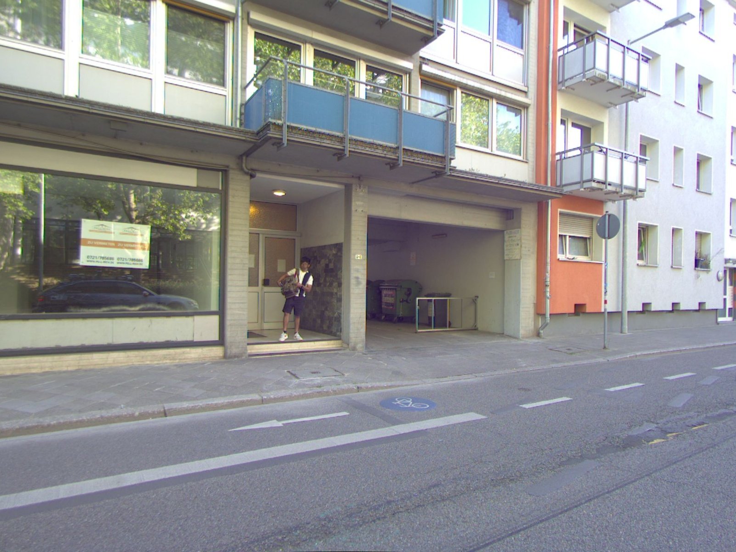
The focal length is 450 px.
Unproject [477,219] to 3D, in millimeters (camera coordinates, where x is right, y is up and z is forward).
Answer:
(2918, 1445, 12237)

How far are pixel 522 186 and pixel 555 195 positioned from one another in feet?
7.56

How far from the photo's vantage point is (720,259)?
1849cm

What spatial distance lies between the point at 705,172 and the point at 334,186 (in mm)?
15759

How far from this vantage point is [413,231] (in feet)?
53.5

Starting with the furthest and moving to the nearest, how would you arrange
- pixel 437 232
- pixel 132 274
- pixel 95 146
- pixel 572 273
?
pixel 132 274
pixel 437 232
pixel 572 273
pixel 95 146

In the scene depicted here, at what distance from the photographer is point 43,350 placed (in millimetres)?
6616

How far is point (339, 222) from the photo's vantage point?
381 inches

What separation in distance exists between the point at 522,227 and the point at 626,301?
5184mm

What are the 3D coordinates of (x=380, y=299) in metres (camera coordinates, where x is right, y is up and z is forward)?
(0.43, -0.79, 16.01)

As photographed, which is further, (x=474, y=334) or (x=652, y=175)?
(x=652, y=175)

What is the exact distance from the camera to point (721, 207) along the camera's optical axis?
18592 mm

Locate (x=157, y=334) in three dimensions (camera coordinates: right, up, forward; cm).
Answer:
(-357, -96, 753)

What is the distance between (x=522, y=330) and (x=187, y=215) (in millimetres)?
9057

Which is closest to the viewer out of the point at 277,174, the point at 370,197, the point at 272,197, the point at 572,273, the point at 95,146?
the point at 95,146

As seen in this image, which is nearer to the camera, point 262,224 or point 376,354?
point 376,354

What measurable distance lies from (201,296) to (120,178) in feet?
8.68

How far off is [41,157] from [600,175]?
1229 cm

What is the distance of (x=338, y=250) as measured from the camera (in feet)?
31.5

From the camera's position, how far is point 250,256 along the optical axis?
10.9 m

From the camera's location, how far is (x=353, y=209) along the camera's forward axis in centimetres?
949

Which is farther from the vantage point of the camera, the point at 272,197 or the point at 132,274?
the point at 132,274

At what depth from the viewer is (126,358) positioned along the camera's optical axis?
7224 millimetres
